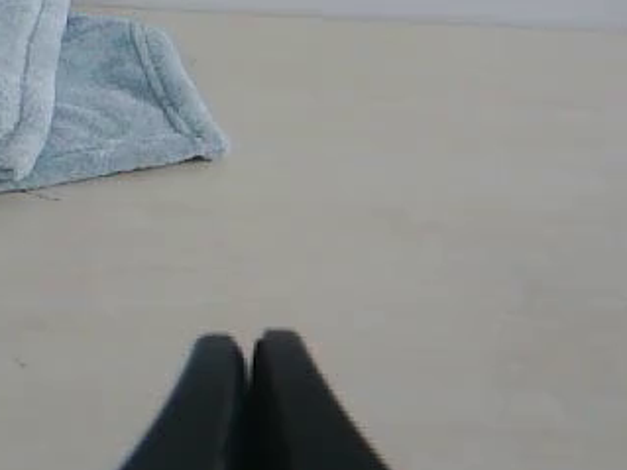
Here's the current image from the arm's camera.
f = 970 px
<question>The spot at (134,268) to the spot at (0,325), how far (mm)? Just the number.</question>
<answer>65</answer>
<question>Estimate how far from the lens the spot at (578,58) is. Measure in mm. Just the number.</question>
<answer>655</answer>
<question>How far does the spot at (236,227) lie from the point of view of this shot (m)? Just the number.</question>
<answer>0.466</answer>
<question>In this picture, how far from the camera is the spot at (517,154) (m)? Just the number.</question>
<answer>0.543</answer>
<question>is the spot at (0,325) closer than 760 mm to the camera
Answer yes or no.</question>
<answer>yes</answer>
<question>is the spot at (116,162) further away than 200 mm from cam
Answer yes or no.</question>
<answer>yes</answer>
